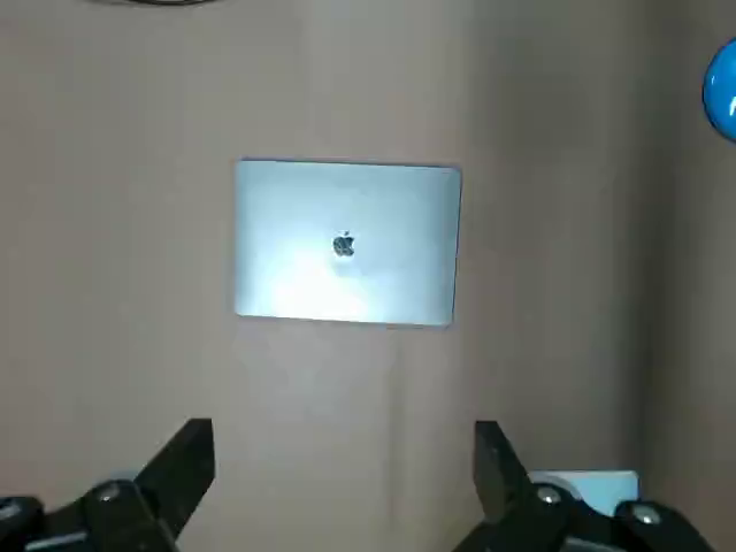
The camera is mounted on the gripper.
<question>distance from camera to pixel (510, 377)? Answer in m.</question>
<answer>0.622 metres</answer>
<question>At what distance from the camera does pixel (697, 449) appear? Answer in m.</question>
<answer>0.622 metres</answer>
<question>How far apart, point to point, are pixel (692, 133) and pixel (144, 159)? Answer in m.</question>
<answer>0.736 metres</answer>
